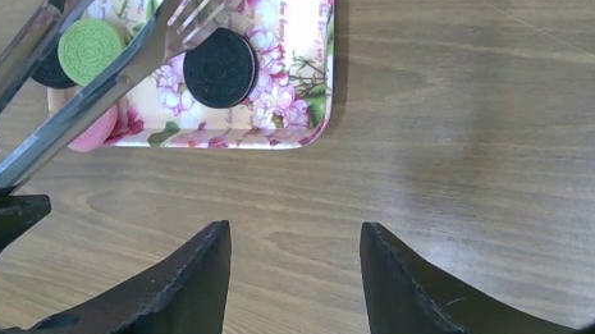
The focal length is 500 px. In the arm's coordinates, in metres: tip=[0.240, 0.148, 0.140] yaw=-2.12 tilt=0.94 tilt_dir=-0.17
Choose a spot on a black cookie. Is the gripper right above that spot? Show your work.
Black cookie: pixel (219, 68)
Spot straight below the gripper: (403, 194)
Error right in the image ≈ -0.101 m
Error up in the image ≈ 0.071 m
Image right, in the arm's axes = (cos(yaw), sin(yaw)) = (cos(-2.12), sin(-2.12)) = (-0.522, -0.853)
Image up, in the arm's axes = (-sin(yaw), cos(yaw)) = (0.853, -0.522)
Move = error right · image right + error up · image up = -0.101 · (-0.522, -0.853) + 0.071 · (0.853, -0.522) = (0.113, 0.049) m
New position = tip + move = (0.240, 0.148) + (0.113, 0.049) = (0.353, 0.197) m
Distance to move = √(0.113² + 0.049²) = 0.123 m
Lined up (within 0.02 m)? 0.123 ≥ 0.02, so no
